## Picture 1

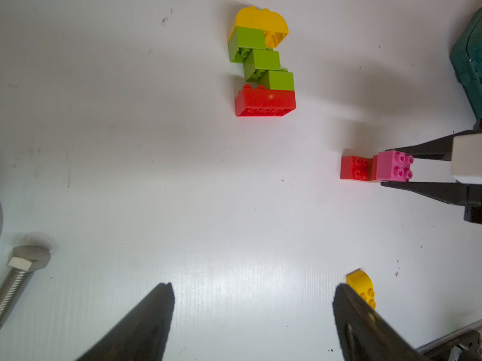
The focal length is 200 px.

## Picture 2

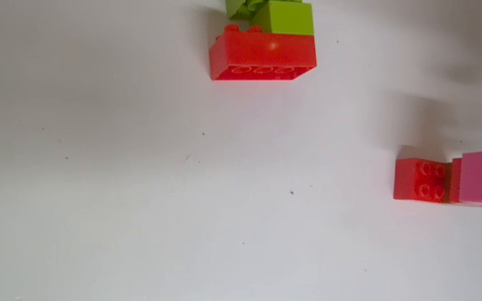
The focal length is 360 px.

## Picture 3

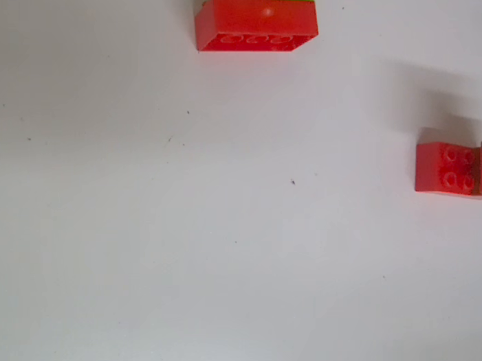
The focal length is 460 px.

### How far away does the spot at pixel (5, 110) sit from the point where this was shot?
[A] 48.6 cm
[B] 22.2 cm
B

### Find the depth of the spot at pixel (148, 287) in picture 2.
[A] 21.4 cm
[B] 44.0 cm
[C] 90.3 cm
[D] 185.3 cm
A

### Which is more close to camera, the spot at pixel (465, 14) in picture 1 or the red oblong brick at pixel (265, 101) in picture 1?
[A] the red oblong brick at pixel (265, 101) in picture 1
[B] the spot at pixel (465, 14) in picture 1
A

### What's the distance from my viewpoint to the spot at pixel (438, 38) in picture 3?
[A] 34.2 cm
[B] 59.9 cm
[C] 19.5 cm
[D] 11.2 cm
A

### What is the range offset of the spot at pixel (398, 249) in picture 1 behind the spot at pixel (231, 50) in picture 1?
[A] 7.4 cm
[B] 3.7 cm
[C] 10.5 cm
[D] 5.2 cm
C

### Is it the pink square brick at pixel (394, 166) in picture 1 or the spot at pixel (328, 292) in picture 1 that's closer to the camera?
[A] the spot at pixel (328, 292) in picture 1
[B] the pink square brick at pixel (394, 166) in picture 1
B

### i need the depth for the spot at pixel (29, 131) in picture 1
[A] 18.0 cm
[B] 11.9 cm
A

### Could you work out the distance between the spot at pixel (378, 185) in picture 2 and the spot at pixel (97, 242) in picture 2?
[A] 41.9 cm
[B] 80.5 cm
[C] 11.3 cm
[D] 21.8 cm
D

